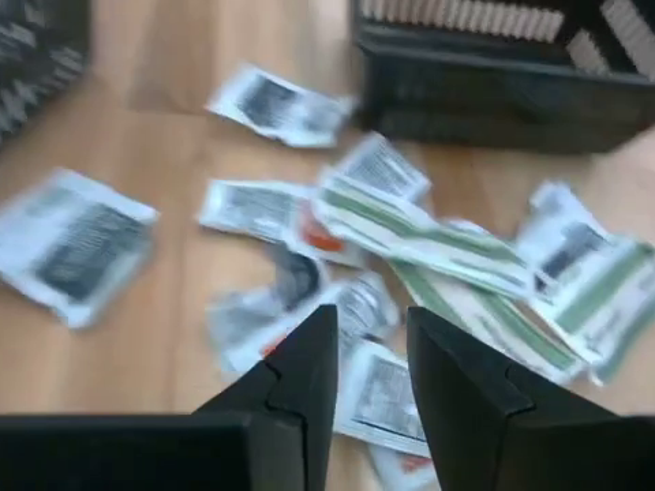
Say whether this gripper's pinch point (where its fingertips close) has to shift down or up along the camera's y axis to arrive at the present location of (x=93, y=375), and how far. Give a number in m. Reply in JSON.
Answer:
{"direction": "down", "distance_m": 0.021}

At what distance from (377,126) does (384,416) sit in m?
0.121

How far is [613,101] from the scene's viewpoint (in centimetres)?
17.8

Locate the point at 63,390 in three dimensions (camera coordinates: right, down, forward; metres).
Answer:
(-0.078, 0.043, 0.131)

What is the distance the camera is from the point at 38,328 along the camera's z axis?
140mm

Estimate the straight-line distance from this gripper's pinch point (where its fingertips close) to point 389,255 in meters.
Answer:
0.053

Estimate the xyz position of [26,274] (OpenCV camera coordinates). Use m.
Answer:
(-0.095, 0.009, 0.140)

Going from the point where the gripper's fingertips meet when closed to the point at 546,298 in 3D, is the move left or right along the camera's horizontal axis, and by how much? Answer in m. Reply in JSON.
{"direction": "right", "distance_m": 0.065}

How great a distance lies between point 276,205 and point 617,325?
13.2 centimetres

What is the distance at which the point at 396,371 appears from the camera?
14.0 centimetres

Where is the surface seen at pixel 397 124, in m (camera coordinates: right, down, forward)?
(0.031, -0.053, 0.192)

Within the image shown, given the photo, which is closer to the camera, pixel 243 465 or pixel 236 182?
pixel 243 465

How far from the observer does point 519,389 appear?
0.064 m

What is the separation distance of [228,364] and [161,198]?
0.073 meters

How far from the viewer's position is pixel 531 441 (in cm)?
5.2

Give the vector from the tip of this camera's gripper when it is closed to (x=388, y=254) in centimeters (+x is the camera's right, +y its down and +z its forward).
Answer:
(1.0, -1.6, 5.0)

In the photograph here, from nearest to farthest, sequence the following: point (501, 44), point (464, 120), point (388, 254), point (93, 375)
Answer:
point (93, 375), point (388, 254), point (464, 120), point (501, 44)

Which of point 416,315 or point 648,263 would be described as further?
point 648,263

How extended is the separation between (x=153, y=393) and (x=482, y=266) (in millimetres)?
120

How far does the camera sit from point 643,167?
0.729 ft

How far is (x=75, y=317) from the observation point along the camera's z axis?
0.463 feet

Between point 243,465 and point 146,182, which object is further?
point 146,182

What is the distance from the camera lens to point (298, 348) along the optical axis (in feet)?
0.262

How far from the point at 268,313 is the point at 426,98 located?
0.106m

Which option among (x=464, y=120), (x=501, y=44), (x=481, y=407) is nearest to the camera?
(x=481, y=407)

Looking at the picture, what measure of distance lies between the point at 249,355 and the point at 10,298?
0.081m

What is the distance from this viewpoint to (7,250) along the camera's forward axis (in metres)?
0.142
